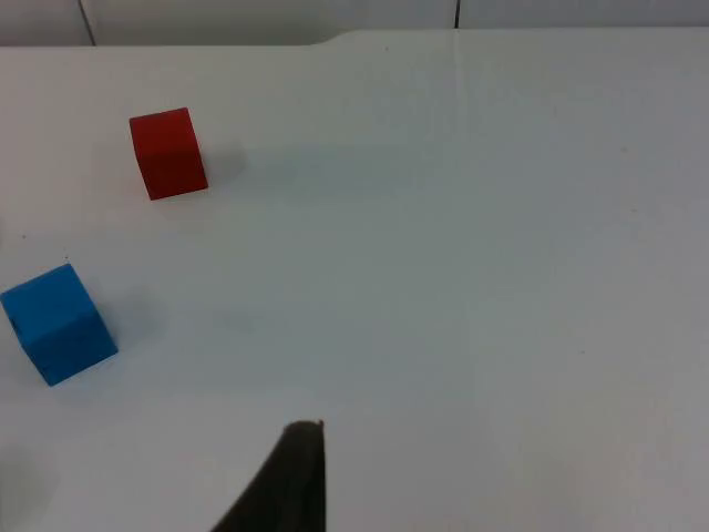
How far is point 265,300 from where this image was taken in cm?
49.6

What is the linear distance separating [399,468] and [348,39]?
19.14 inches

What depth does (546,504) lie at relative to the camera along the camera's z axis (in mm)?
393

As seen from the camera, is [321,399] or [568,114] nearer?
[321,399]

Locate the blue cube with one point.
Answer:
(59, 323)

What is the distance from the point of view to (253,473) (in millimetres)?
411

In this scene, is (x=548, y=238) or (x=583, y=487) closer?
(x=583, y=487)

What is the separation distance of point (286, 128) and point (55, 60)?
274 mm

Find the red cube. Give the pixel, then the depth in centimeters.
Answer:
(167, 151), 53.5 centimeters

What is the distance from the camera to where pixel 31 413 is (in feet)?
1.448

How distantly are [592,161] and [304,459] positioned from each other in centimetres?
54.9

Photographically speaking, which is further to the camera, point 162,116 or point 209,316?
point 162,116

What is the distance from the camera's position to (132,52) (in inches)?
28.10

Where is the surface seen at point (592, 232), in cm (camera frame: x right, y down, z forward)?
(18.7, -4.2, 53.2)

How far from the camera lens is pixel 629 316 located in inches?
18.82

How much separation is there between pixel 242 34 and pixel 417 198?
324 mm

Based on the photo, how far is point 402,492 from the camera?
1.313ft

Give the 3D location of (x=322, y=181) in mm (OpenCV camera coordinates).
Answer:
(-26, -90, 580)

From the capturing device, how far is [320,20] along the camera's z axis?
0.731m
